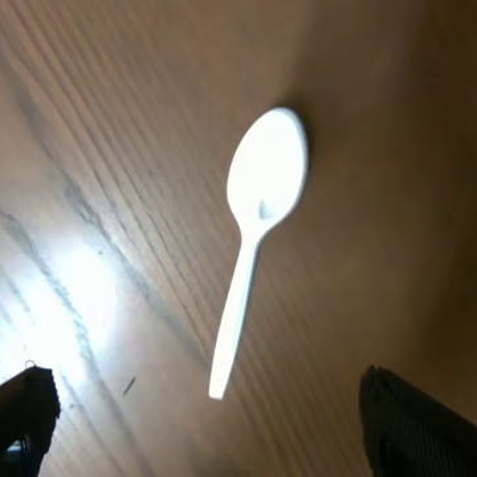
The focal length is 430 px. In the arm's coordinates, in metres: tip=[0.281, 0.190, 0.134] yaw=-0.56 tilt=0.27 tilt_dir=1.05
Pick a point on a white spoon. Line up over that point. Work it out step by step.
White spoon: at (269, 160)
Spot straight below the gripper: (204, 251)
Gap right in the picture ≈ 0.032 m
Gap up in the picture ≈ 0.050 m
Picture right, in the arm's axes = (cos(yaw), sin(yaw)) = (cos(-0.56), sin(-0.56)) = (0.847, -0.531)
Picture up, in the arm's axes = (-sin(yaw), cos(yaw)) = (0.531, 0.847)
Move = gap right × picture right + gap up × picture up = 0.032 × (0.847, -0.531) + 0.050 × (0.531, 0.847) = (0.054, 0.025) m
New position = tip + move = (0.281, 0.190) + (0.054, 0.025) = (0.335, 0.215) m
Length of the move = √(0.054² + 0.025²) = 0.060 m
Lined up to begin with (within 0.02 m)? 0.060 ≥ 0.02, so no
